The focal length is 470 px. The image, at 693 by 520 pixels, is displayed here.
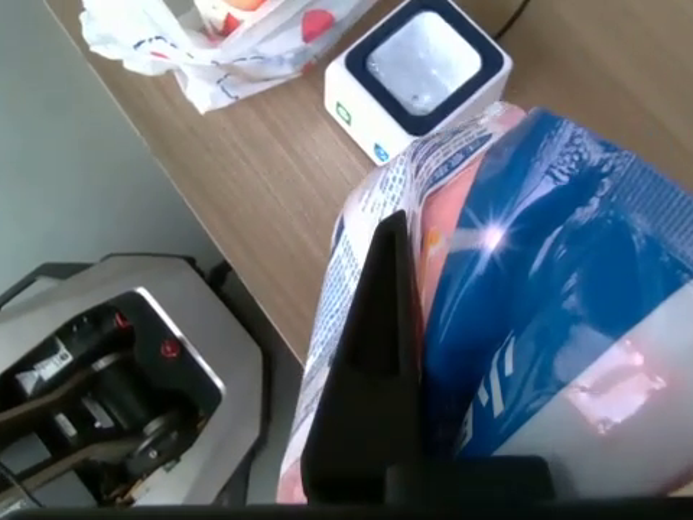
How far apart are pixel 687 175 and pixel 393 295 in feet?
1.279

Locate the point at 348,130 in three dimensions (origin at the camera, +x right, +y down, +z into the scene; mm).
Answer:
(3, -101, 368)

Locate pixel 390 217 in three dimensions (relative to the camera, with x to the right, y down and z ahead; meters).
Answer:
(0.011, -0.011, 0.118)

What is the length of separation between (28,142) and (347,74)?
1.137 meters

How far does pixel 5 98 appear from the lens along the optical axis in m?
1.195

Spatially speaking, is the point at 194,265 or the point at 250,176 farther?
the point at 194,265

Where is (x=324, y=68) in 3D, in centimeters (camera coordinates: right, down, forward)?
(-1.7, -15.7, 38.9)

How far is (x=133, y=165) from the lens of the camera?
1.157 meters

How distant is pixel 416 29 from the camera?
327 mm

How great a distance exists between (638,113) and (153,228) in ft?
3.285

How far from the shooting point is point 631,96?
0.382 metres

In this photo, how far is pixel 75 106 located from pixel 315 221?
3.603 feet

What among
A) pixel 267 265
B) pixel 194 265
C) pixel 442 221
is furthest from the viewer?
pixel 194 265

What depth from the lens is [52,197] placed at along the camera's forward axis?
1141 millimetres

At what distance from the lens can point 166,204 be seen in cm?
111.2

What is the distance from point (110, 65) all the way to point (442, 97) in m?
0.270

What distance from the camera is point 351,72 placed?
327 mm

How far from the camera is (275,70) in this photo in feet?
1.184

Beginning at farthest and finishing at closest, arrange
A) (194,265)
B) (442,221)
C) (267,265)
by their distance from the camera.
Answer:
1. (194,265)
2. (267,265)
3. (442,221)

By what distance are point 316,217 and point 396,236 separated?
25.9cm

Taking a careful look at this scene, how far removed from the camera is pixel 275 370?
100.8 cm

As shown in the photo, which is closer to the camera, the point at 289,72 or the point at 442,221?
the point at 442,221

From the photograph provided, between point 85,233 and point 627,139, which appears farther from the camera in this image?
point 85,233
